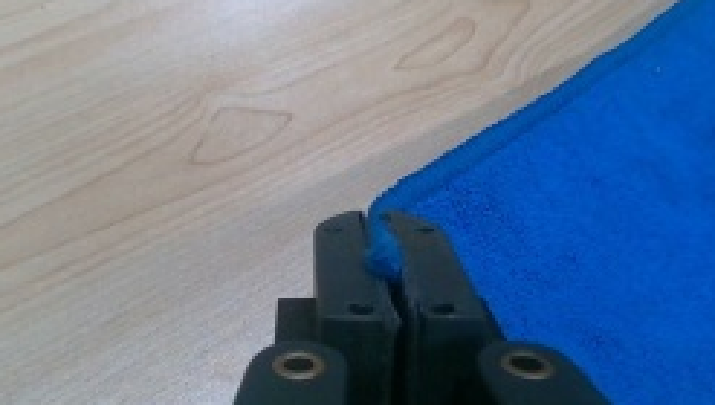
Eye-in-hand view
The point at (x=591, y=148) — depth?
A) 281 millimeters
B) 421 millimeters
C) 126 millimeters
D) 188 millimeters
D
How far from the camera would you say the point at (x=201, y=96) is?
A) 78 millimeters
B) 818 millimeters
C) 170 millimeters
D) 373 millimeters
C
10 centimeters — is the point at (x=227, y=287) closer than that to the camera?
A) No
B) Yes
A
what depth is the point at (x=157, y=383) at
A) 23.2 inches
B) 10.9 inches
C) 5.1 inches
C
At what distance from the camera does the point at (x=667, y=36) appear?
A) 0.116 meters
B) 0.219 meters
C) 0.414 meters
B
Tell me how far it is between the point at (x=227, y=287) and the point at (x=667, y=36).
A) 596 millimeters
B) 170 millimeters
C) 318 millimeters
B
